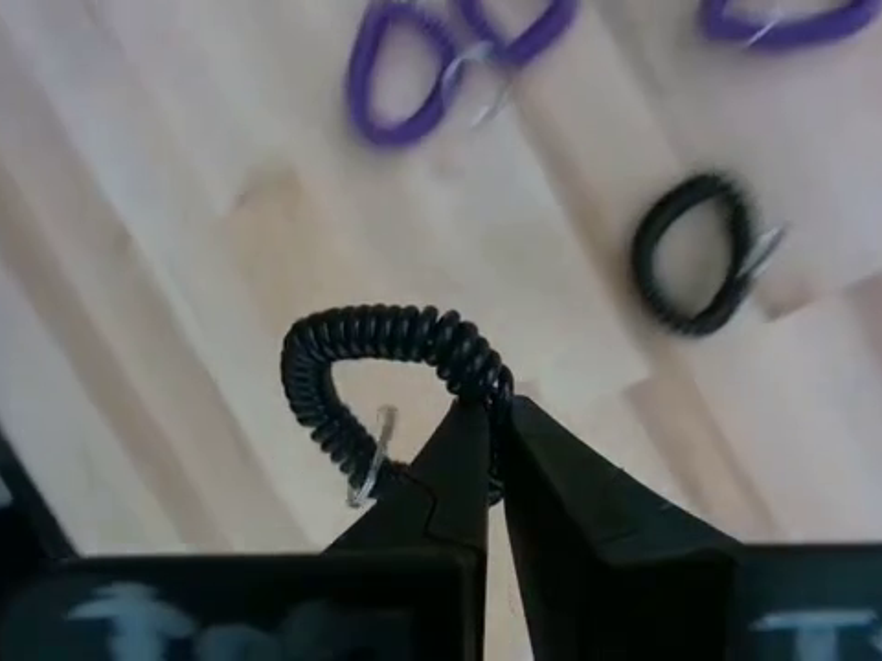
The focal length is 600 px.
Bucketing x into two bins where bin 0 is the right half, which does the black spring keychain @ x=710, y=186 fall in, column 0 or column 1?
Column 0
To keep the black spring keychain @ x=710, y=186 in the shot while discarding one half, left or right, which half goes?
Left
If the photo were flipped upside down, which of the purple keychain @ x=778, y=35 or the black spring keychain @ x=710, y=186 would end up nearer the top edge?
The black spring keychain
